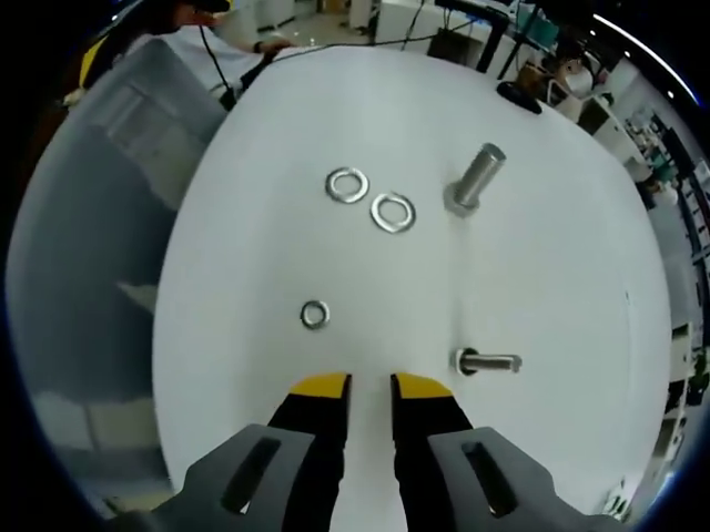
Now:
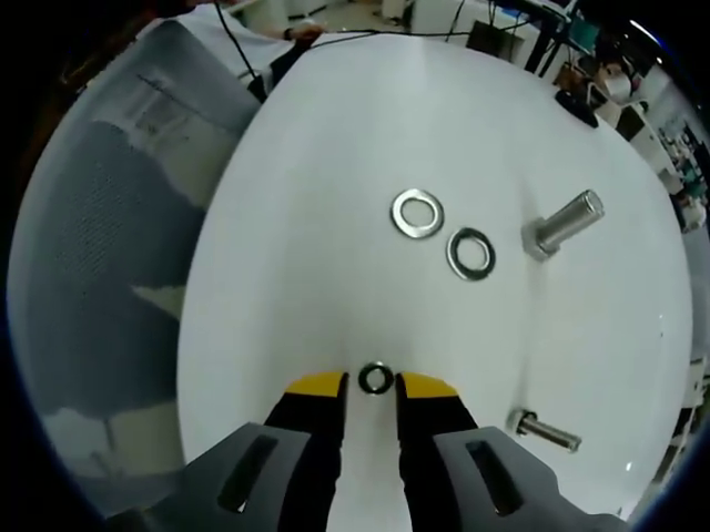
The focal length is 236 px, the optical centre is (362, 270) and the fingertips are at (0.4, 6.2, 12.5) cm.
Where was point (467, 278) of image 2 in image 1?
[392, 233]
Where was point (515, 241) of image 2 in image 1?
[436, 201]
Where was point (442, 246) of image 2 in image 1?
[366, 209]
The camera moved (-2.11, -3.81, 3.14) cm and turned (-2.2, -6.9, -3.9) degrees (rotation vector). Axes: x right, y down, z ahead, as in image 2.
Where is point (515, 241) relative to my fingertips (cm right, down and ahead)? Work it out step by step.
Match in image 1: (436, 201)
Lens distortion: large, but it has little effect on this depth
Corrected for the turn = (436, 201) rotated by (2.2, 6.9, 3.9) degrees = (475, 194)
Parallax in y = 194 - 241 = -47 px
Pixels from centre = 194 - 270 = -76 px
Depth = (focal length * move down - pixels from centre * move ahead) / parallax = (236 * (-3.81) - (-76) * 3.14) / (-47) = (-899.16 - (-238.64)) / (-47) = -660.52 / (-47) = 14.1 cm
Right of the camera ≈ 10.8 cm
Down from the camera ≈ -2.1 cm
From the fingertips = (right, down, depth) - fingertips = (10.8, -2.1, 14.1) - (0.4, 6.2, 12.5) = (10.4, -8.3, 1.6) cm
Between the fingers? no
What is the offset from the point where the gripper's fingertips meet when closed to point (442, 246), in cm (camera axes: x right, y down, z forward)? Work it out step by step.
Match in image 1: (366, 209)
Lens distortion: small
Corrected for the turn = (366, 209) rotated by (2.2, 6.9, 3.9) degrees = (399, 200)
Parallax in y = 200 - 246 = -46 px
Pixels from centre = 200 - 270 = -70 px
Depth = (focal length * move down - pixels from centre * move ahead) / parallax = (236 * (-3.81) - (-70) * 3.14) / (-46) = (-899.16 - (-219.8)) / (-46) = -679.36 / (-46) = 14.8 cm
Right of the camera ≈ 5.2 cm
Down from the camera ≈ -1.6 cm
From the fingertips = (right, down, depth) - fingertips = (5.2, -1.6, 14.8) - (0.4, 6.2, 12.5) = (4.8, -7.8, 2.3) cm
Between the fingers? no
